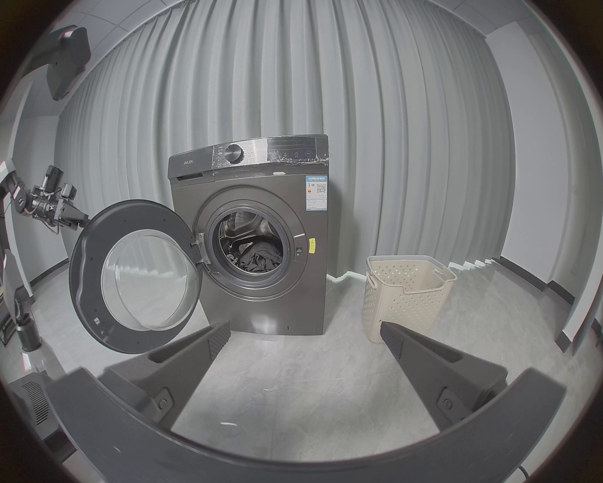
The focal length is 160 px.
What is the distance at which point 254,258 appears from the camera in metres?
0.735

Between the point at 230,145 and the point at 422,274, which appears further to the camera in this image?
the point at 422,274

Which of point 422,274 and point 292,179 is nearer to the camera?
point 292,179

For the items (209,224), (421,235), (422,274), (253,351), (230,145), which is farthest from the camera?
(421,235)

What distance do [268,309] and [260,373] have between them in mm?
277

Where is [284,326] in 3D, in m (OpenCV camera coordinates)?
(-0.079, 0.394, 0.701)

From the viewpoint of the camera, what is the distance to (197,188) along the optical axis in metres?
0.503

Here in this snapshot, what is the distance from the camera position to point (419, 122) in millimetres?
816

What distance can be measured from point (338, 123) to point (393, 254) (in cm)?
100.1

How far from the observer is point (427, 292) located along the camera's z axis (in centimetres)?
53.4

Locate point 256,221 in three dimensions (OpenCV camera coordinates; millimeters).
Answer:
(-231, -102, 817)

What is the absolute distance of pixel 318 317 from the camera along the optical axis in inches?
26.52

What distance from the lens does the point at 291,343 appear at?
0.696 meters

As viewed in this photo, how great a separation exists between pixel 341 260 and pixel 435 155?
1.062 metres

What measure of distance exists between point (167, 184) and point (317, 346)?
1472 millimetres

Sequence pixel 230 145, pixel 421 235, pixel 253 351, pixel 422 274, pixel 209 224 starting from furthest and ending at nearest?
pixel 421 235 → pixel 422 274 → pixel 253 351 → pixel 209 224 → pixel 230 145

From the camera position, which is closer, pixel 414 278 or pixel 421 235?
pixel 414 278

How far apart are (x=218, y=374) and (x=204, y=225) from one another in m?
0.614

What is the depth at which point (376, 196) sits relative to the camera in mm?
1028

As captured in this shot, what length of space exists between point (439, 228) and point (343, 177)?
0.889m

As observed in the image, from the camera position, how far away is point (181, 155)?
46.5 centimetres

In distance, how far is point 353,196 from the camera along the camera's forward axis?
1.069m

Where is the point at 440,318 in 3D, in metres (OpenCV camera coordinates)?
(0.810, 0.449, 0.719)
